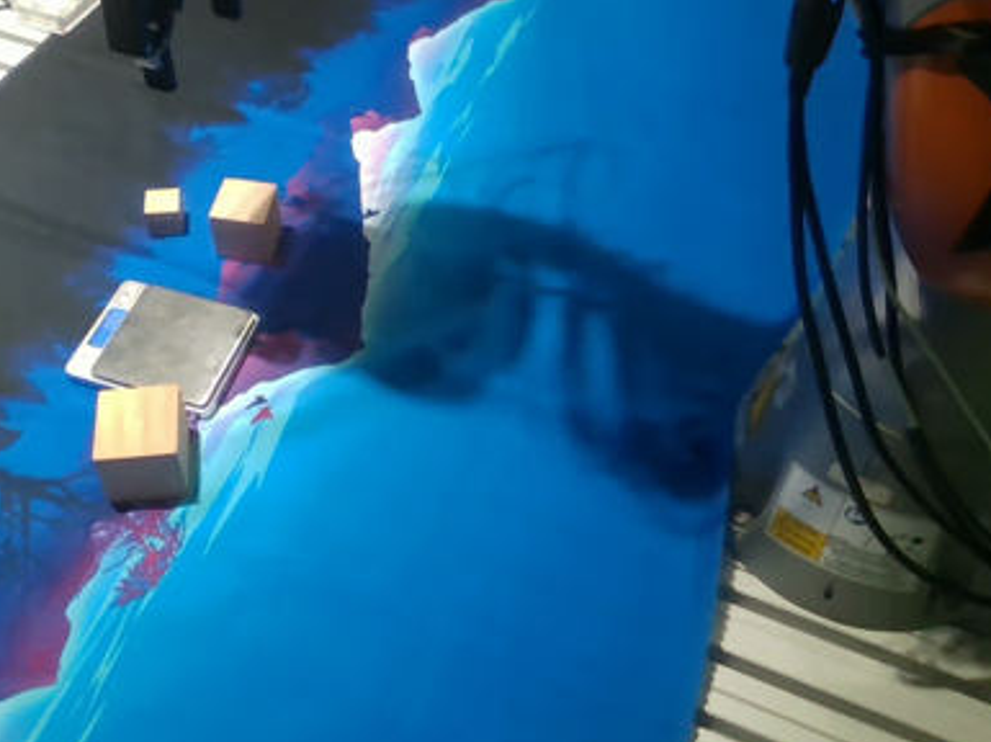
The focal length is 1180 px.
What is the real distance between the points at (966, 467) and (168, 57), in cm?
54.3
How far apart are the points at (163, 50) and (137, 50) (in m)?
0.030
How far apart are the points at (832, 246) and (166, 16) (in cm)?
43.9
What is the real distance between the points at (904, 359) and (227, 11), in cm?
50.5
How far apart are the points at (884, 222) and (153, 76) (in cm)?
46.5
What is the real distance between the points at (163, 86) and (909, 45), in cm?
47.1
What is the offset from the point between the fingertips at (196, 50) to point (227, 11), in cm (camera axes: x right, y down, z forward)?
2.0, -3.2, 2.1
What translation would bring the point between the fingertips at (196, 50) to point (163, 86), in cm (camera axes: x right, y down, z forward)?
-1.8, 3.2, -3.8
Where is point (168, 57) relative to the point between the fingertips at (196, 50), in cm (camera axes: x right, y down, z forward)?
-1.2, 1.6, -5.1
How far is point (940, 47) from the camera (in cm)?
48.5
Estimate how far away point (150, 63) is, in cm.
78.3
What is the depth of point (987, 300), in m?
0.514
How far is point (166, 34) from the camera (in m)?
0.770
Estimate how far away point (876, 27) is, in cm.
51.7
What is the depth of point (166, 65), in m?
0.788
